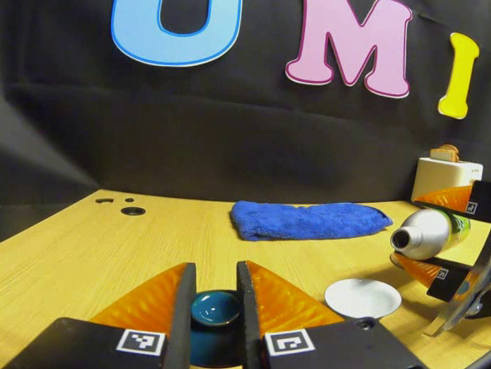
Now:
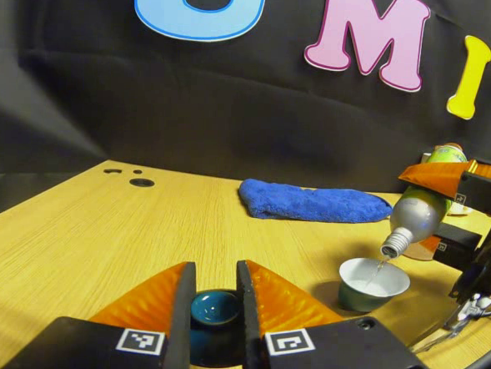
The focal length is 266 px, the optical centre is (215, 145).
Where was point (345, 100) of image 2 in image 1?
[332, 114]
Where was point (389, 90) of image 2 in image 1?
[377, 99]
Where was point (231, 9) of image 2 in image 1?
[208, 30]
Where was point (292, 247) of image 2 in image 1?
[283, 267]
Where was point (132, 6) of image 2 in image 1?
[110, 34]
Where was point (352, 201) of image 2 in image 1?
[347, 215]
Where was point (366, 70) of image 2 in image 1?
[351, 81]
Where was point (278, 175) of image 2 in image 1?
[271, 194]
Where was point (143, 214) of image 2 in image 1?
[135, 241]
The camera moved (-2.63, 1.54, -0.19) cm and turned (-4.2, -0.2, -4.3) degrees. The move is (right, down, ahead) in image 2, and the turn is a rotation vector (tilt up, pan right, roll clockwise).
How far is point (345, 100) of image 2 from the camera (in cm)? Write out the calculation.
Match in image 1: (332, 114)
Lens distortion: too large to triangulate
Depth ~ 58.9 cm
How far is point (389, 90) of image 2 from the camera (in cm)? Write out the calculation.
Match in image 1: (377, 99)
Lens distortion: too large to triangulate
Depth ~ 57.4 cm
